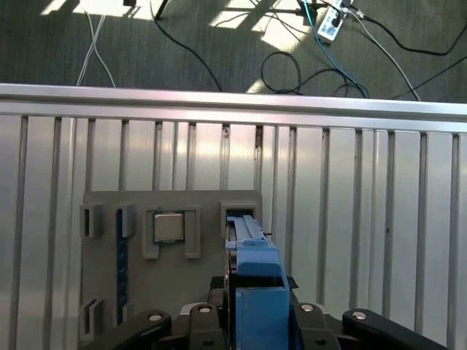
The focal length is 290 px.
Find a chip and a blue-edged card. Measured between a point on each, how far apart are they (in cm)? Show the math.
Chip: at (169, 227), depth: about 32.4 cm
Blue-edged card: at (122, 255), depth: about 31.6 cm
Gap across the image: about 5.9 cm
Depth gap = 32.4 - 31.6 = 0.8 cm
Straight-line distance = sqrt(gap across the image^2 + depth gap^2) = sqrt(5.9^2 + 0.8^2) = 6.0 cm
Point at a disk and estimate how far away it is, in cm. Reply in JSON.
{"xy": [255, 285], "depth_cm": 12.3}
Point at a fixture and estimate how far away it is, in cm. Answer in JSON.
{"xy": [103, 255], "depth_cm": 33.0}
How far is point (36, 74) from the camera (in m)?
1.184
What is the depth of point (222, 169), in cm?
34.7
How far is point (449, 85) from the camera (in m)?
1.220
